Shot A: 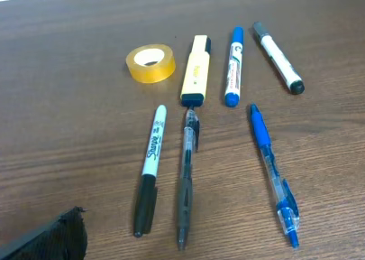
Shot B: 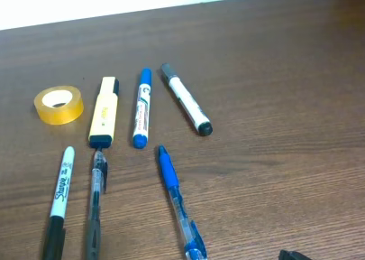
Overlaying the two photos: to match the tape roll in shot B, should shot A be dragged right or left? Left
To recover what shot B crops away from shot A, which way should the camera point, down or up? Down
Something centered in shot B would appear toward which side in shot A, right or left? Right
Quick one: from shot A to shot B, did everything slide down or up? Down
